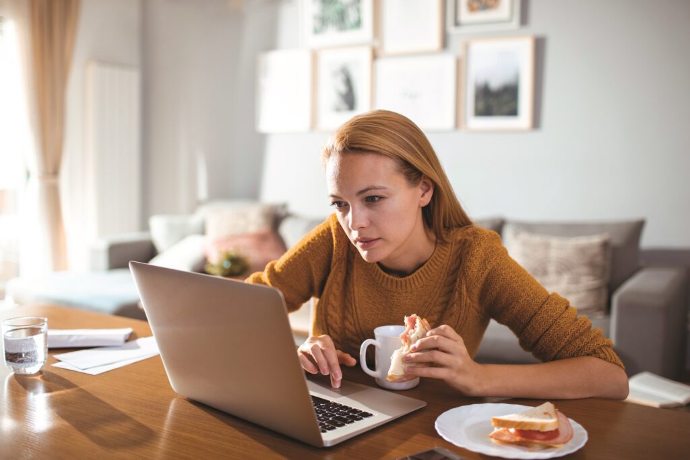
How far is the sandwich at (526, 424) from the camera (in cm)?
87.2
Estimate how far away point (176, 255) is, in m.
3.820
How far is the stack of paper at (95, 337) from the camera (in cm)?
140.9
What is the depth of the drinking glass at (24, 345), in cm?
120.2
